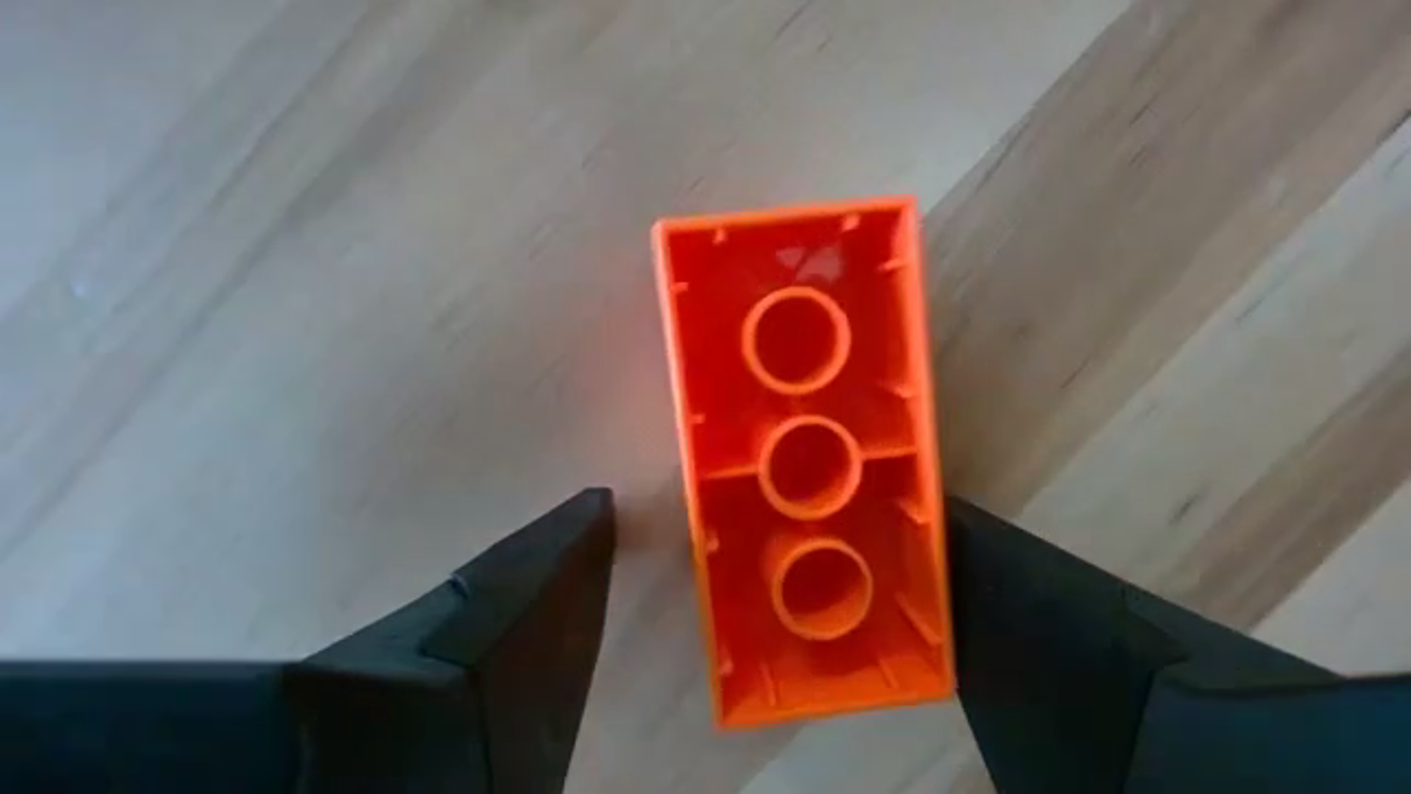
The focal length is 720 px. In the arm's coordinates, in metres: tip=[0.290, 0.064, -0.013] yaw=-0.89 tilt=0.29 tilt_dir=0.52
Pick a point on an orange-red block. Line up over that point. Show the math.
Orange-red block: at (814, 459)
Going straight down, the gripper lands at: (777, 528)
Error right in the picture ≈ 0.002 m
Error up in the picture ≈ 0.014 m
Picture right, in the arm's axes = (cos(yaw), sin(yaw)) = (cos(-0.89), sin(-0.89)) = (0.629, -0.777)
Picture up, in the arm's axes = (-sin(yaw), cos(yaw)) = (0.777, 0.629)
Move = error right * picture right + error up * picture up = 0.002 * (0.629, -0.777) + 0.014 * (0.777, 0.629) = (0.012, 0.007) m
New position = tip + move = (0.290, 0.064) + (0.012, 0.007) = (0.302, 0.071) m
Length of the move = sqrt(0.012^2 + 0.007^2) = 0.014 m
Lined up before the move (within 0.02 m)? 0.014 < 0.02, so yes
